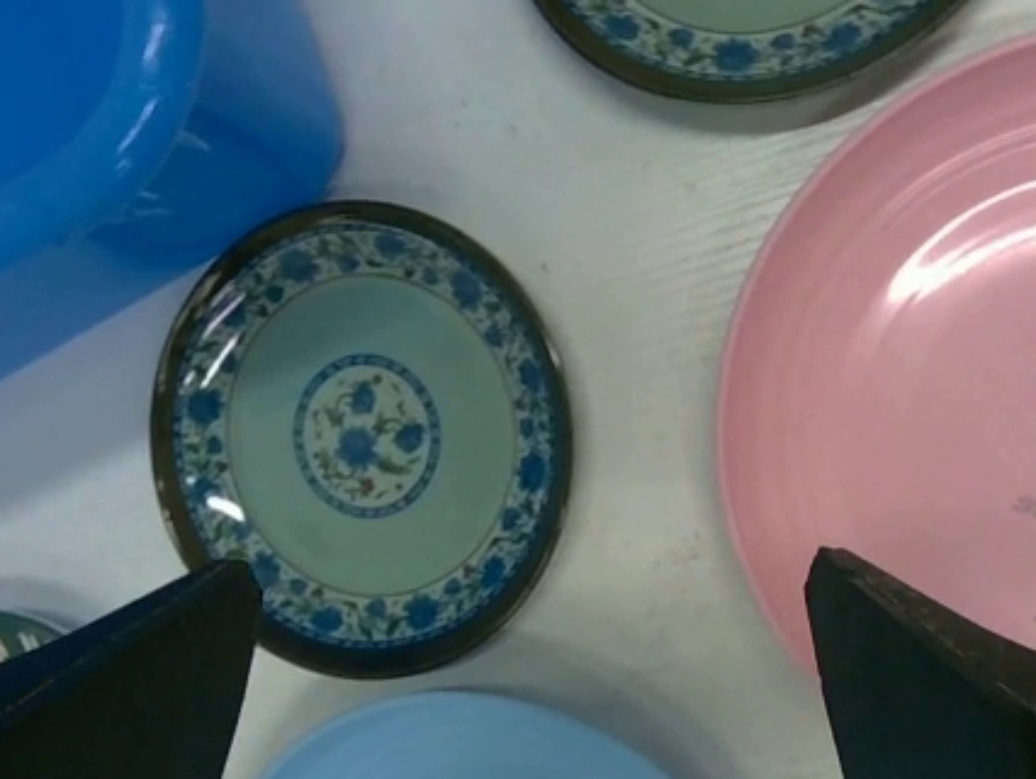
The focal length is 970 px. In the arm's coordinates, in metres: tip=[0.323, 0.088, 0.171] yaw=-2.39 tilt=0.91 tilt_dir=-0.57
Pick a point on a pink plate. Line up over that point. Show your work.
Pink plate: at (1032, 363)
Where the gripper would land: (701, 513)
Error right in the image ≈ 0.090 m
Error up in the image ≈ 0.041 m
Image right, in the arm's axes = (cos(yaw), sin(yaw)) = (cos(-2.39), sin(-2.39)) = (-0.731, -0.683)
Image up, in the arm's axes = (-sin(yaw), cos(yaw)) = (0.683, -0.731)
Move = error right × image right + error up × image up = 0.090 × (-0.731, -0.683) + 0.041 × (0.683, -0.731) = (-0.038, -0.091) m
New position = tip + move = (0.323, 0.088) + (-0.038, -0.091) = (0.285, -0.003) m
Distance to move = √((-0.038)² + (-0.091)²) = 0.099 m
Lined up before moving (within 0.02 m)? 0.099 ≥ 0.02, so no
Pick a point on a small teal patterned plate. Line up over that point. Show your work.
Small teal patterned plate: at (361, 407)
Where the gripper would land: (701, 513)
Error right in the image ≈ -0.110 m
Error up in the image ≈ 0.034 m
Image right, in the arm's axes = (cos(yaw), sin(yaw)) = (cos(-2.39), sin(-2.39)) = (-0.731, -0.683)
Image up, in the arm's axes = (-sin(yaw), cos(yaw)) = (0.683, -0.731)
Move = error right × image right + error up × image up = -0.110 × (-0.731, -0.683) + 0.034 × (0.683, -0.731) = (0.104, 0.050) m
New position = tip + move = (0.323, 0.088) + (0.104, 0.050) = (0.427, 0.138) m
Distance to move = √(0.104² + 0.050²) = 0.115 m
Lined up before moving (within 0.02 m)? 0.115 ≥ 0.02, so no
